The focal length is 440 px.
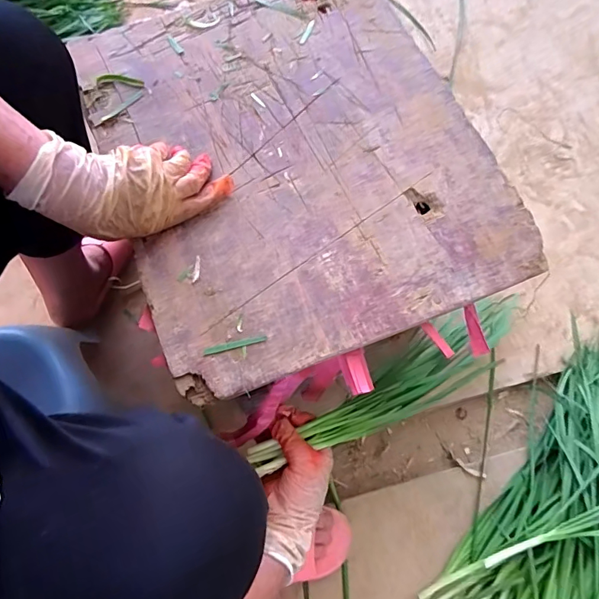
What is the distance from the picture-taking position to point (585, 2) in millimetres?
952

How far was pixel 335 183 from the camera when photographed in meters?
0.47

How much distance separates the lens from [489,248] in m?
0.46

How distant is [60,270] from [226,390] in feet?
1.25

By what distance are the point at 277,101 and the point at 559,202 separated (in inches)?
23.11

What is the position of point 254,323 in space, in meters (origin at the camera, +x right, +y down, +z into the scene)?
(-0.045, 0.023, 0.425)

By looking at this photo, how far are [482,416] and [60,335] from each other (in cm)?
64.4

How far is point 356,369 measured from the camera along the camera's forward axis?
0.43 meters

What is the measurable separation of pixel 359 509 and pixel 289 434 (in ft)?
0.79

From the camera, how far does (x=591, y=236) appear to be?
80.1cm

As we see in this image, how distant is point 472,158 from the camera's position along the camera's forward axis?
0.49 m

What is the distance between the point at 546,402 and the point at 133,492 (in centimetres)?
67.6

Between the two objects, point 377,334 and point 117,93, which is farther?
point 117,93

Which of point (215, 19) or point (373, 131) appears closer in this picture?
point (373, 131)

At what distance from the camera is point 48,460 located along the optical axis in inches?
9.78

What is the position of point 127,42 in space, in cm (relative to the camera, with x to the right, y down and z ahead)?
(-21.9, -32.5, 53.2)

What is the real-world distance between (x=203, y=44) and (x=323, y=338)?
39.5 centimetres

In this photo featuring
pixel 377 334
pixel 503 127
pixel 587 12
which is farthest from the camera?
pixel 587 12

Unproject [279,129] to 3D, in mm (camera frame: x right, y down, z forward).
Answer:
(-25, -194, 493)

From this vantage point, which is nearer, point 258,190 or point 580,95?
point 258,190

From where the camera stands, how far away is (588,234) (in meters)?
0.80

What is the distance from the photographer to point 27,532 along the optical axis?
221 millimetres

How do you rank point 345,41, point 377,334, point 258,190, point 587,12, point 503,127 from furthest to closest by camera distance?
1. point 587,12
2. point 503,127
3. point 345,41
4. point 258,190
5. point 377,334
